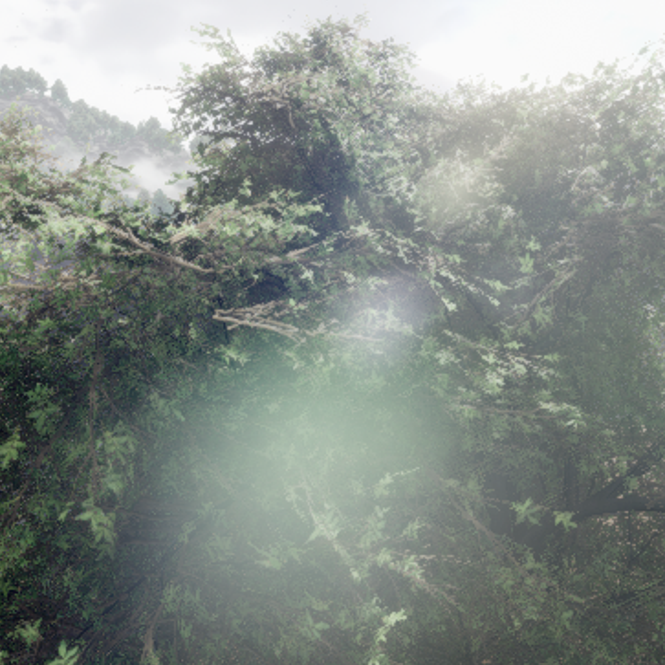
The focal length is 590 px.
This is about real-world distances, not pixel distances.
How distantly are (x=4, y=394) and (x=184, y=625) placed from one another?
2.59ft

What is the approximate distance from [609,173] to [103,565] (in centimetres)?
392

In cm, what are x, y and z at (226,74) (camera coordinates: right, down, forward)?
(-72, -184, 404)

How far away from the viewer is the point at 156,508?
6.92ft

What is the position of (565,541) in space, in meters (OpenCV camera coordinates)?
(1.54, 1.32, 3.87)

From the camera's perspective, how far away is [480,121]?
616 centimetres

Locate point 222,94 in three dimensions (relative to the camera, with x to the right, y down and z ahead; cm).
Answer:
(-74, -168, 402)

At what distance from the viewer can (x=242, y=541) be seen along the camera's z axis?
1.80 metres

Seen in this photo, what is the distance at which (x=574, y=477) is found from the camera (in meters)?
4.10

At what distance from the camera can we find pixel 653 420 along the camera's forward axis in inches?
143

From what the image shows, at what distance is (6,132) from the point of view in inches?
373

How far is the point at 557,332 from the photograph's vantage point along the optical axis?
12.2 ft

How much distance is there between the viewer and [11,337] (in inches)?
72.2

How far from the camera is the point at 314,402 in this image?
1.93 metres

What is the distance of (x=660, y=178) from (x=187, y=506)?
9.52ft
